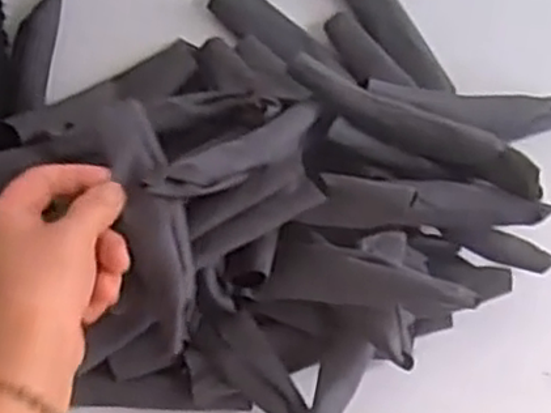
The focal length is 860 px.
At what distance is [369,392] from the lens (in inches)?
22.47

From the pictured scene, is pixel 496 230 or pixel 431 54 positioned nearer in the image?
pixel 496 230

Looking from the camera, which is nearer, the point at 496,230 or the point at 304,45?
the point at 496,230

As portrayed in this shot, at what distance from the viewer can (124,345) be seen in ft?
1.882

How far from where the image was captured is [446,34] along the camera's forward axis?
691mm

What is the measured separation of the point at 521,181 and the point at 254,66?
0.770 ft

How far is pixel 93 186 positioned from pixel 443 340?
0.251 m

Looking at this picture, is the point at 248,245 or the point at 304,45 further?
the point at 304,45

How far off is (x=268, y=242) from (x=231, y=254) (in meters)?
0.025

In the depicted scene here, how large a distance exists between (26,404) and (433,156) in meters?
0.299

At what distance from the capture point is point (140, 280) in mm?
519

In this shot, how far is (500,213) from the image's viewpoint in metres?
0.542

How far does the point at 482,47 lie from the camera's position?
0.682m

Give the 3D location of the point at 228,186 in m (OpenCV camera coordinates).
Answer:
(-0.027, -0.012, 0.516)

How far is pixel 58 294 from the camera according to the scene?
432 millimetres

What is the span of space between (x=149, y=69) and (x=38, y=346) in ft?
1.089

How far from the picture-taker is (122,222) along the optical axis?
20.02 inches

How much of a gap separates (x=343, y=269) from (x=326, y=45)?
234 millimetres

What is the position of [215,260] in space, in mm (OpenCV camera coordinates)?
(-36, 33, 529)

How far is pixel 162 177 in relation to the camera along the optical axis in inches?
19.80

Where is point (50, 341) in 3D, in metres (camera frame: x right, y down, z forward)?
(-0.107, 0.065, 0.416)
